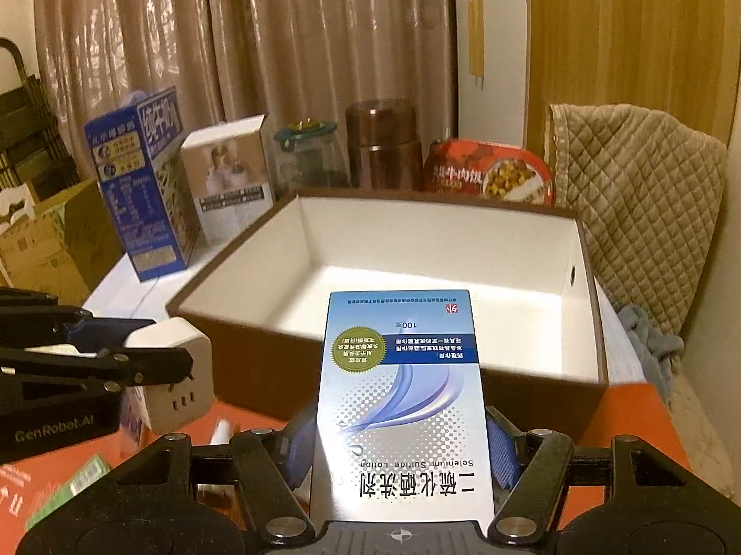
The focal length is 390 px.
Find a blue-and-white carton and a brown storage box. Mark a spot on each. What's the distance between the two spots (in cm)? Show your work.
Blue-and-white carton: pixel (400, 450), depth ~ 11.9 cm
Brown storage box: pixel (260, 299), depth ~ 43.0 cm
Difference in the image plane ~ 17.4 cm
Depth difference = 43.0 - 11.9 = 31.1 cm
Total distance = sqrt(difference in the image plane**2 + depth difference**2) = sqrt(17.4**2 + 31.1**2) = 35.6 cm
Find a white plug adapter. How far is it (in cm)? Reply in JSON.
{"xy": [164, 407], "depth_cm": 16.0}
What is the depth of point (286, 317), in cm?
45.9
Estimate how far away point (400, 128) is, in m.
0.506
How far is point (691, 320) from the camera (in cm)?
79.6
